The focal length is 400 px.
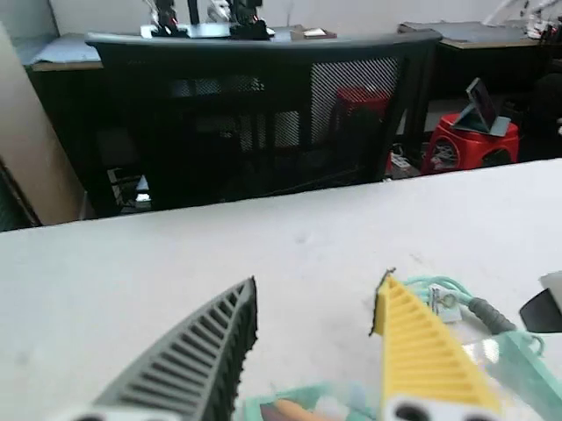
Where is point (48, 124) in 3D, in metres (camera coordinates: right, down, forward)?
(-0.817, -0.303, 1.394)

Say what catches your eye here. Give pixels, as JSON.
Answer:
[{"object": "black mesh chair", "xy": [264, 114]}]

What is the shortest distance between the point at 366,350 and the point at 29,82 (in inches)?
57.46

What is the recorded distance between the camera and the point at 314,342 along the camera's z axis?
0.337 metres

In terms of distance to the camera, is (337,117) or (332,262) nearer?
(332,262)

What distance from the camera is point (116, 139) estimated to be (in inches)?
63.16

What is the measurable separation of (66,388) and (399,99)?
0.583m

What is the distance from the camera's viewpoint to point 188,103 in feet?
1.958

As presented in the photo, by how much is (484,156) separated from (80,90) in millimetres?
1540

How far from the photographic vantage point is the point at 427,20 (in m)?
1.989

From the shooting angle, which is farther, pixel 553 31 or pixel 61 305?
pixel 553 31

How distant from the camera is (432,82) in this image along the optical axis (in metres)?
1.895

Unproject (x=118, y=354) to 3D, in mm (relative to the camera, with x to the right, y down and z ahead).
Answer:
(-139, 121, 337)

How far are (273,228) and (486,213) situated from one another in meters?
0.267

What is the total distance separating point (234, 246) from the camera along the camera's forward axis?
45.9 centimetres

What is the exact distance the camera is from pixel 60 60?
1432 mm

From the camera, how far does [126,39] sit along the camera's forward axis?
1.619 ft

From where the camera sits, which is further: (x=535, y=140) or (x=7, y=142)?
(x=535, y=140)
